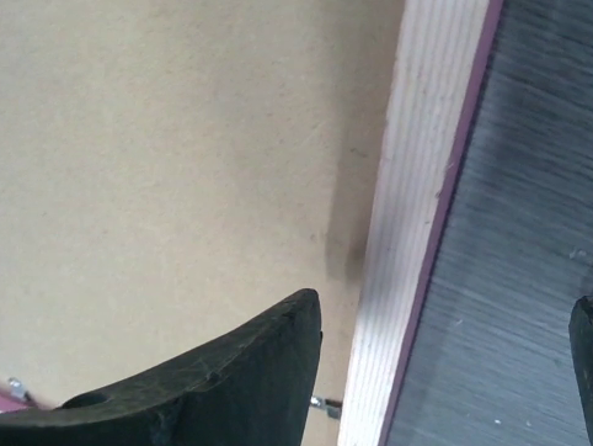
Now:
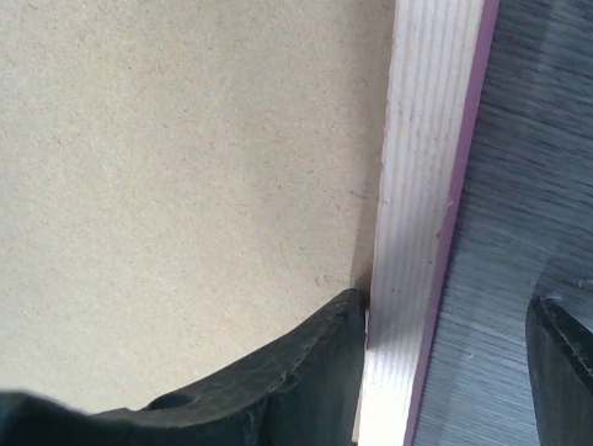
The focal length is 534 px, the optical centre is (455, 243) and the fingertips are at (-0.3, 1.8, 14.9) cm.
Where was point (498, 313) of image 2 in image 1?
[489, 280]
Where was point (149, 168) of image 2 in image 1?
[150, 114]
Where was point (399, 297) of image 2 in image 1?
[394, 256]
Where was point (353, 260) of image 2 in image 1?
[350, 218]
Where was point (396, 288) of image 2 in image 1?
[392, 248]
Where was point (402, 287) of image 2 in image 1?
[398, 247]
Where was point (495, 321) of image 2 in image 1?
[486, 288]
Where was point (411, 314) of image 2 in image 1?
[404, 275]
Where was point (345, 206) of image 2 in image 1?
[346, 163]
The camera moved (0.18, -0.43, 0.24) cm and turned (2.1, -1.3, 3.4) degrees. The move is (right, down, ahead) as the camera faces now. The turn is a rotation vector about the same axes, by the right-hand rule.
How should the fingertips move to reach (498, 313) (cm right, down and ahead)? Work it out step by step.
Same point in image 1: (489, 280)
Lens distortion: small
Without the rotation = (489, 280) rotated by (-2.1, 1.3, -3.4) degrees = (504, 297)
Shift in y = 297 - 313 = -16 px
Pixels from centre = 297 - 243 = 54 px
Depth = (focal length · move down - pixels from centre · move ahead) / shift = (534 · (-0.43) - 54 · 0.24) / (-16) = (-229.62 - 12.96) / (-16) = -242.58 / (-16) = 15.2 cm
Right of the camera = (x - centre x) · depth / focal length = (498 - 455) · 15.2 / 534 = 1.2 cm
Down from the camera = (y - centre y) · depth / focal length = (313 - 243) · 15.2 / 534 = 2.0 cm
From the fingertips = (right, down, depth) - fingertips = (1.2, 2.0, 15.2) - (-0.3, 1.8, 14.9) = (1.5, 0.2, 0.3) cm
Would the fingertips close on that exact spot? yes
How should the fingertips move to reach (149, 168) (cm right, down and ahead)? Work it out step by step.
Same point in image 1: (150, 114)
Lens distortion: small
Without the rotation = (150, 114) rotated by (-2.1, 1.3, -3.4) degrees = (162, 154)
Shift in y = 154 - 168 = -14 px
Pixels from centre = 154 - 243 = -89 px
Depth = (focal length · move down - pixels from centre · move ahead) / shift = (534 · (-0.43) - (-89) · 0.24) / (-14) = (-229.62 - (-21.36)) / (-14) = -208.26 / (-14) = 14.9 cm
Right of the camera = (x - centre x) · depth / focal length = (149 - 455) · 14.9 / 534 = -8.5 cm
Down from the camera = (y - centre y) · depth / focal length = (168 - 243) · 14.9 / 534 = -2.1 cm
From the fingertips = (right, down, depth) - fingertips = (-8.5, -2.1, 14.9) - (-0.3, 1.8, 14.9) = (-8.2, -3.9, 0.0) cm
Would the fingertips close on that exact spot? no
